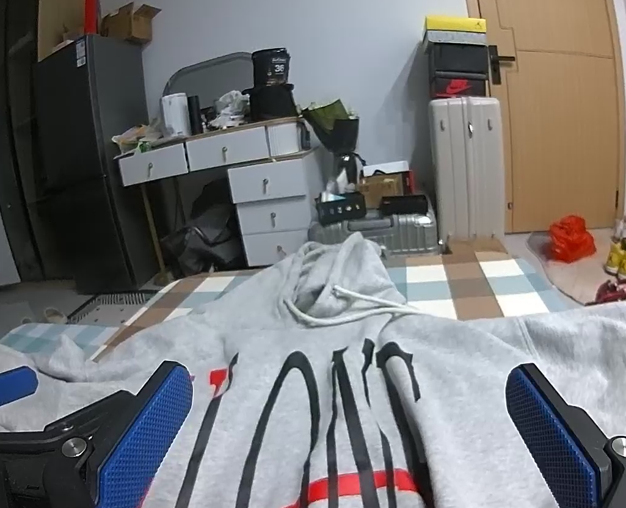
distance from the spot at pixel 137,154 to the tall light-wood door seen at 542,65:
1.90 m
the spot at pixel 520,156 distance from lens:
1.59 m
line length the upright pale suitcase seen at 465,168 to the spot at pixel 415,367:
1.12 m
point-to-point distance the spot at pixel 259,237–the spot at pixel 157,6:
1.44 m
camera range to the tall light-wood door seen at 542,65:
1.40 m
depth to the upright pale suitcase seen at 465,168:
1.26 m
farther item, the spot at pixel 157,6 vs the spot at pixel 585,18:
The spot at pixel 157,6
